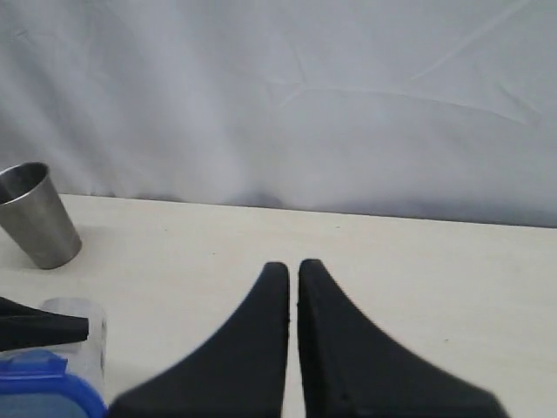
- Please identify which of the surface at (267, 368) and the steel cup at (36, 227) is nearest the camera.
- the surface at (267, 368)
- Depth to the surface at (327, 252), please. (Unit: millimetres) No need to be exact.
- approximately 528 mm
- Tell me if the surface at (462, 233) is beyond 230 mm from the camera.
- yep
